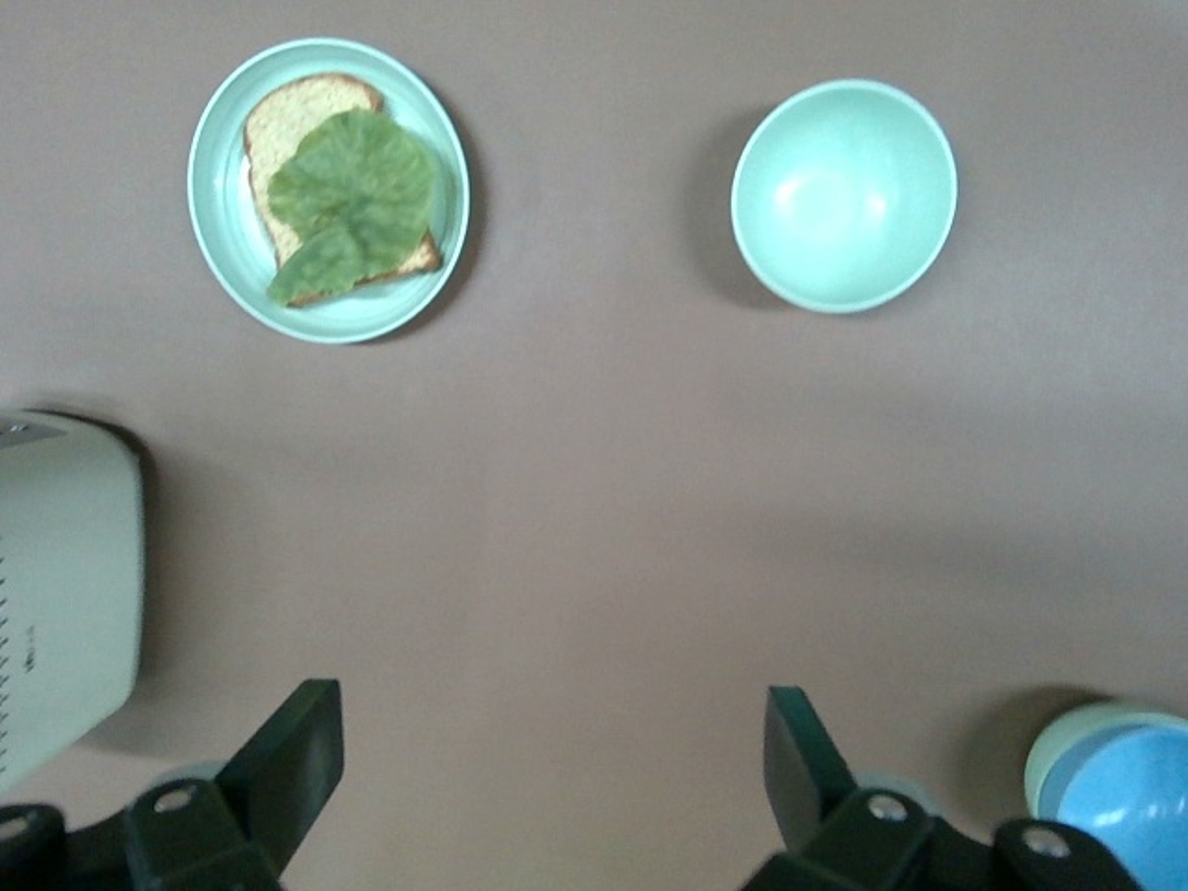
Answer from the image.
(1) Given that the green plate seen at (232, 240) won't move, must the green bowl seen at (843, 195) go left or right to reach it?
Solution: Left
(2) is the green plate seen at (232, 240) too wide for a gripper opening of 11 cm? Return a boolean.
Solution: True
